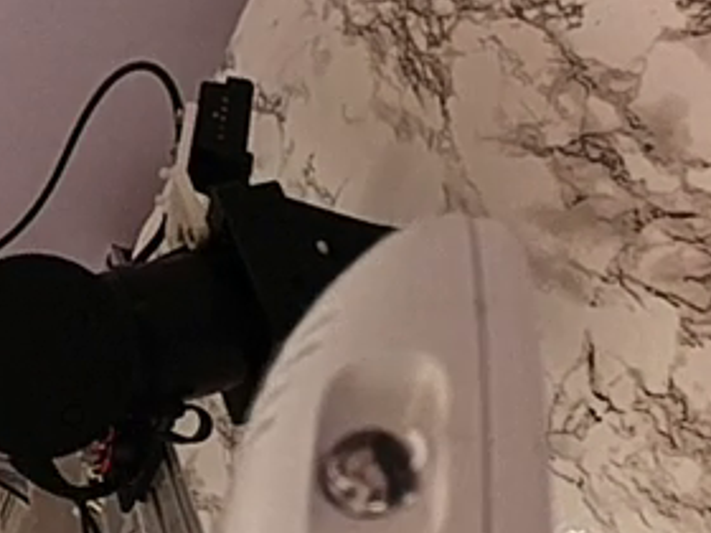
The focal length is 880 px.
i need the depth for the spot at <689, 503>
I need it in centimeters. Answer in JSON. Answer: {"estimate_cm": 25.3}
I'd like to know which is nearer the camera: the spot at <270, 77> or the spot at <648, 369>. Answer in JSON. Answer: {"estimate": "spot at <648, 369>"}
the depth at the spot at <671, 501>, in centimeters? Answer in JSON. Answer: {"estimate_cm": 25.8}
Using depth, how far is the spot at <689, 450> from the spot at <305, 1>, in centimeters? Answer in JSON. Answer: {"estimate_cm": 45.6}
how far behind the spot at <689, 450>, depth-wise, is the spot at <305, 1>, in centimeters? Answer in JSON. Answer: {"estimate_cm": 35.4}
